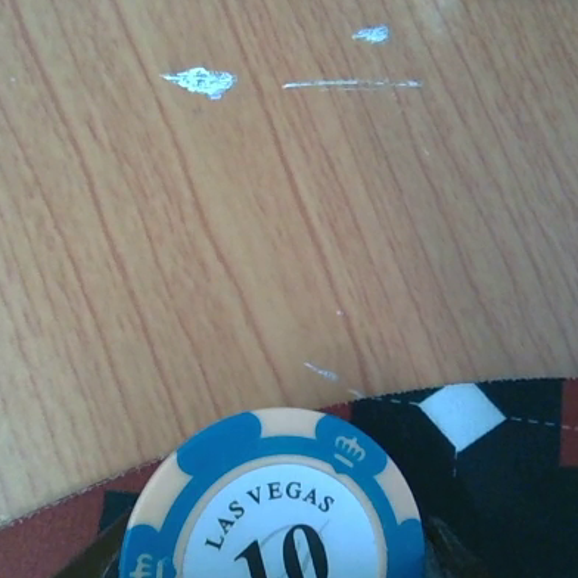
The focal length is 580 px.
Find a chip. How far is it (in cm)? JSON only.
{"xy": [272, 555], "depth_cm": 7.0}
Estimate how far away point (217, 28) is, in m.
0.117
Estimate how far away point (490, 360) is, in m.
0.114
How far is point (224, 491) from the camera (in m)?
0.070
